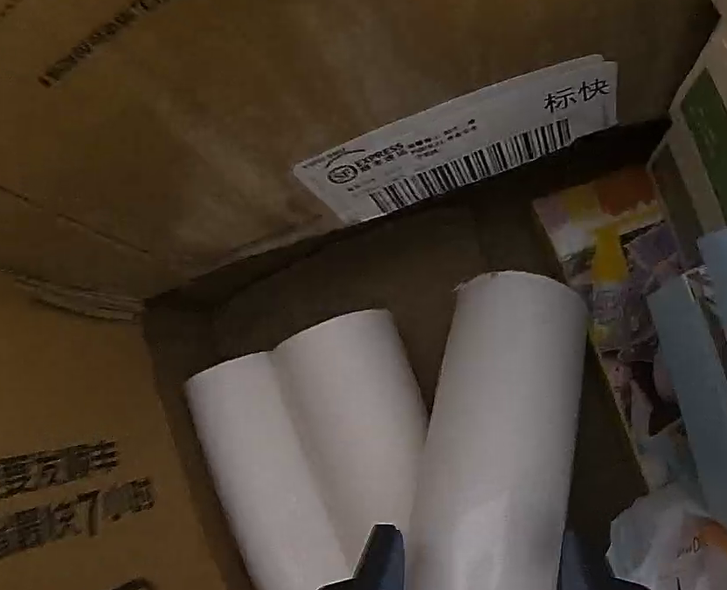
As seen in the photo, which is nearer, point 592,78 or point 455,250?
point 592,78

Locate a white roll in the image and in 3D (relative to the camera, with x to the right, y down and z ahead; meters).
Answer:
[499, 456], at (0.036, 0.043, 0.137)

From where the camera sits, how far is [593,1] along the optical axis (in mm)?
91

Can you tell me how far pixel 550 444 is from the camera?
0.137 meters

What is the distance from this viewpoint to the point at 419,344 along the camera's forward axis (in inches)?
7.61

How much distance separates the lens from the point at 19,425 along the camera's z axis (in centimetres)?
12.5

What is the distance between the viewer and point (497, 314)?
153 mm

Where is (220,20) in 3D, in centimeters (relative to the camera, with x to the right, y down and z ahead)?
(-2.6, -4.8, 8.2)

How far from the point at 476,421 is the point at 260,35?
0.112 m

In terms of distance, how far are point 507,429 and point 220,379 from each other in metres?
0.104

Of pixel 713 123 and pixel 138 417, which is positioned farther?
pixel 138 417

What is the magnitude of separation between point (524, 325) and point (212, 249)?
3.89 inches

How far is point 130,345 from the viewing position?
183mm

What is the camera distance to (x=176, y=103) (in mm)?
99

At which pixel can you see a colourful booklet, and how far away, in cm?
[617,281], 16.2 cm

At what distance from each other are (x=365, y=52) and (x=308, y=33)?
0.044 ft

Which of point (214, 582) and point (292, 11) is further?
point (214, 582)

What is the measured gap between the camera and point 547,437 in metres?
0.137

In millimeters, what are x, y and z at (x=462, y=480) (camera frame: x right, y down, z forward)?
(26, 51, 139)
